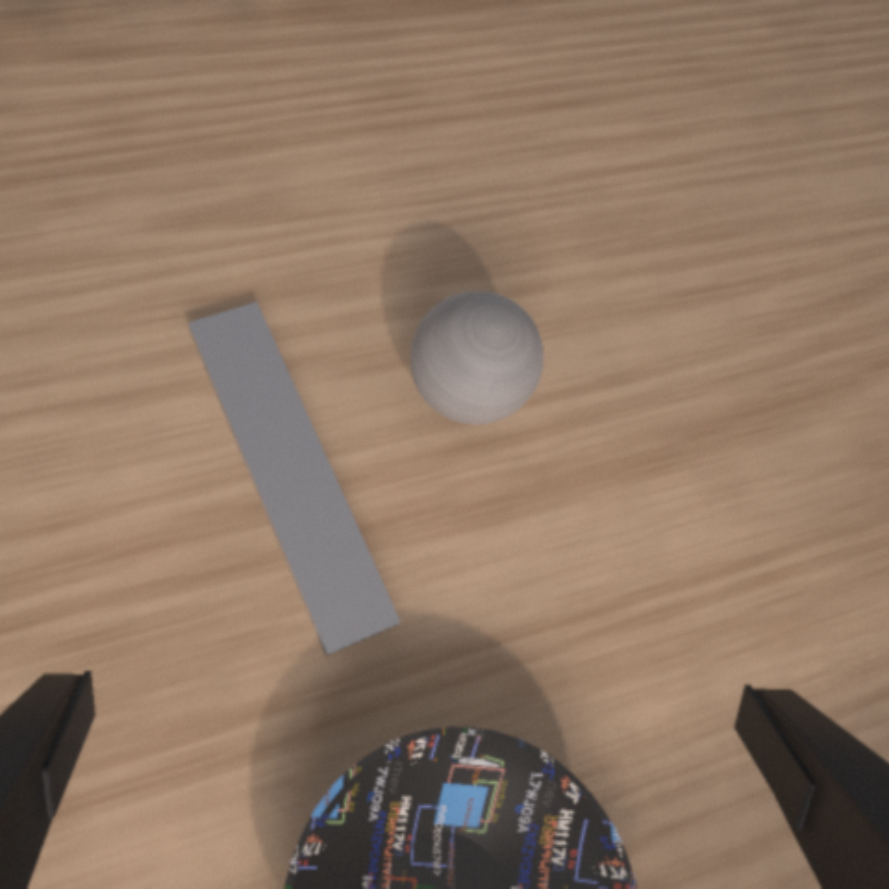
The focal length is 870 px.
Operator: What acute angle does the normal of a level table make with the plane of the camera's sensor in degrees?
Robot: approximately 65°
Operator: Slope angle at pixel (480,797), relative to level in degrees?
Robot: approximately 42°
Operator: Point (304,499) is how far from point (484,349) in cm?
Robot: approximately 8.6 cm
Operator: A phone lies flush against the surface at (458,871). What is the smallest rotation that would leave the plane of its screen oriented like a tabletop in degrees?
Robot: approximately 0°
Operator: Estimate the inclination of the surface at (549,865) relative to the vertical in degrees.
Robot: approximately 48°
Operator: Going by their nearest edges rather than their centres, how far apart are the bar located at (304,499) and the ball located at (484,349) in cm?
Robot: approximately 4.3 cm
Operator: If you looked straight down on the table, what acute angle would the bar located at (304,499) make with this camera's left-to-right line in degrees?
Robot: approximately 64°
